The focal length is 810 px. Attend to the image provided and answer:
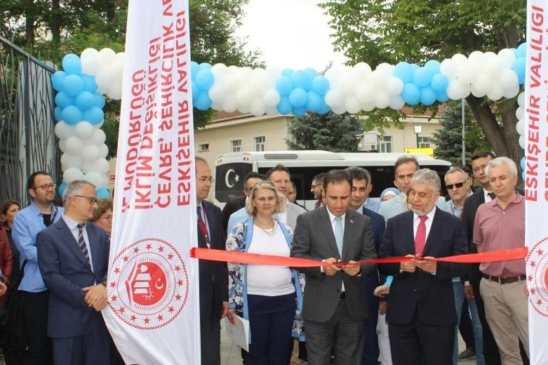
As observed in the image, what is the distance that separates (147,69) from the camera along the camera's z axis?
518cm

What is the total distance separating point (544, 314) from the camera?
5.09 m

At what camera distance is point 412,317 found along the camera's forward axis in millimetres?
5646

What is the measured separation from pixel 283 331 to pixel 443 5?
17974mm

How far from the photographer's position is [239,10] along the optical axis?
28.5 meters

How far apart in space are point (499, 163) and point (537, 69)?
1.06 meters

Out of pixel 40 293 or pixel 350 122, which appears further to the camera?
pixel 350 122

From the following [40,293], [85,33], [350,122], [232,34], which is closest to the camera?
[40,293]

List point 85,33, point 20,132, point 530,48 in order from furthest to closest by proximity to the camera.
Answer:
point 85,33 > point 20,132 > point 530,48

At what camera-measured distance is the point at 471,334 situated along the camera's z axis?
8506 mm

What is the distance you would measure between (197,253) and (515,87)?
8102 mm

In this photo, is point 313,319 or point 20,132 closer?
point 313,319

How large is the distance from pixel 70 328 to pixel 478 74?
813 cm

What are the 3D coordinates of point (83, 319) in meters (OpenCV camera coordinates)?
(-1.29, 0.93, 5.55)

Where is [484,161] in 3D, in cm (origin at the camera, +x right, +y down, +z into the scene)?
(208, -21, 786)

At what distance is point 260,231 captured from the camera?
6271 millimetres

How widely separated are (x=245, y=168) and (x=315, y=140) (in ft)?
44.1

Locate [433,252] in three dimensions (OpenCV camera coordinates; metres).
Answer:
(1.13, 0.50, 5.68)

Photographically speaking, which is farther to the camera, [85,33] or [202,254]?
[85,33]

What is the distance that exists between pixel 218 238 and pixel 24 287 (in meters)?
1.84

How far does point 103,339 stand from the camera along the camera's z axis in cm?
567

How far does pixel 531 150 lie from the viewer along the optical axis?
5.14m

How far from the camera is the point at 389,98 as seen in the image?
1225 centimetres
